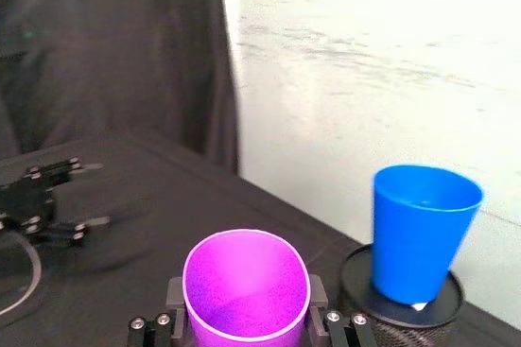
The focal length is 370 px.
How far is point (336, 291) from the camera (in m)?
0.391
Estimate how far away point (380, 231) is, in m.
0.242
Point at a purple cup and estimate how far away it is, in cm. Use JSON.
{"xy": [247, 286], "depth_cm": 17.6}
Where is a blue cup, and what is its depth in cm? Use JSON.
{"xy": [431, 229], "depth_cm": 21.4}
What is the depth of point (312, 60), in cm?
77.0
